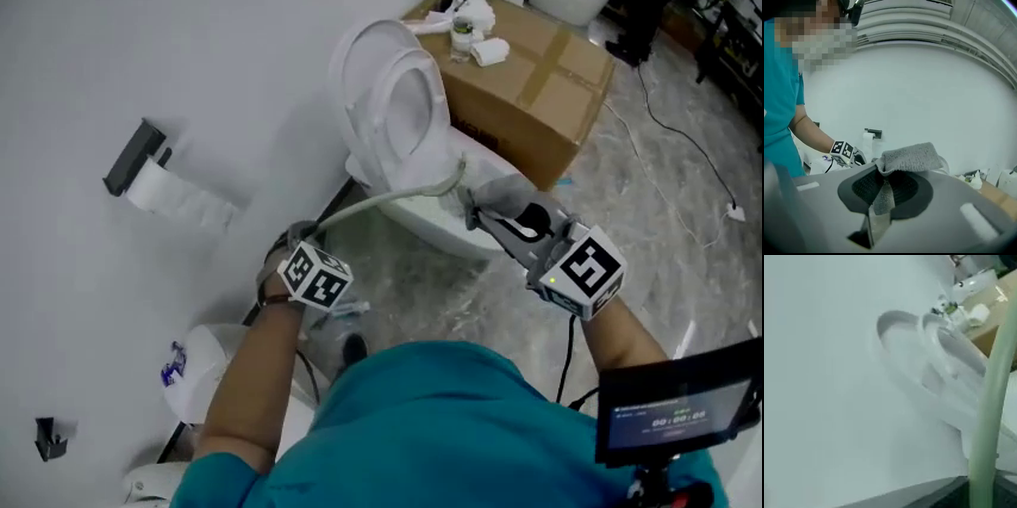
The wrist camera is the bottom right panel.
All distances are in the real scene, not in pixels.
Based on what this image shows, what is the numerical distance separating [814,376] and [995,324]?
27.08 inches

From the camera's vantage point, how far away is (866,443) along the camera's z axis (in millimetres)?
571

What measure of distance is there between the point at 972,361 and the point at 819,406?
55.4 centimetres

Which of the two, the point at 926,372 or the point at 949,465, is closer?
the point at 926,372

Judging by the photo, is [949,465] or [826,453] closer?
[826,453]

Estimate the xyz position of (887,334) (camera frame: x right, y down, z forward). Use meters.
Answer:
(-0.014, -0.133, 0.528)

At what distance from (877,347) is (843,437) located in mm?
275

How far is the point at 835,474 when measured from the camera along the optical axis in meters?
0.475

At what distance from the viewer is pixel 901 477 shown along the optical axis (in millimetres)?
577

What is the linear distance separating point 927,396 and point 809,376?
1.167 feet

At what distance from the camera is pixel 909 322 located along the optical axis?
0.605m

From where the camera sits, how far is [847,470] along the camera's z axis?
497 mm

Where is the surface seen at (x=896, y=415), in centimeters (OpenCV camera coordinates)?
(1.9, 12.9, 69.7)

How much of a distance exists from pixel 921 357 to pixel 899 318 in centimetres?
15.0

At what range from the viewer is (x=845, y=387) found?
0.622 metres

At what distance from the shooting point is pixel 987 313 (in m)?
0.747

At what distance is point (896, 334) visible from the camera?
0.552m

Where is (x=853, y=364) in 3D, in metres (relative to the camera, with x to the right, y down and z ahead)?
(-0.129, -0.058, 0.681)

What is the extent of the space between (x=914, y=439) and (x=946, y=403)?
345mm

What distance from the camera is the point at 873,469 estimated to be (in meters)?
0.542
